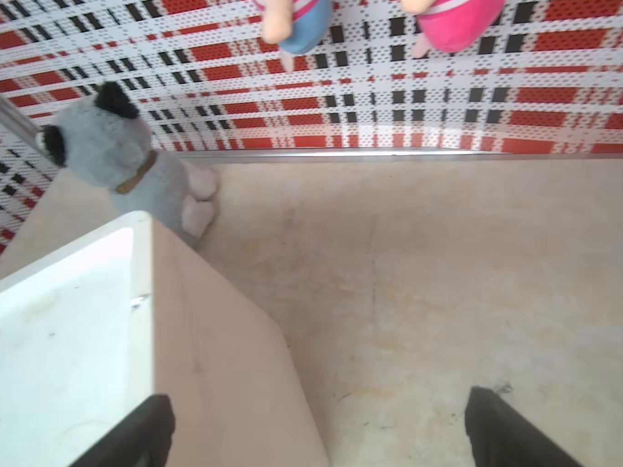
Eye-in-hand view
Work out how far left or right the grey plush toy @ x=98, y=137 is from the claw.
Options: right 283 mm | left 283 mm
left 283 mm
How far ahead, along the approach direction, is the grey plush toy @ x=98, y=137 from the gripper fingers?
Options: 628 mm | 344 mm | 188 mm | 1150 mm
344 mm
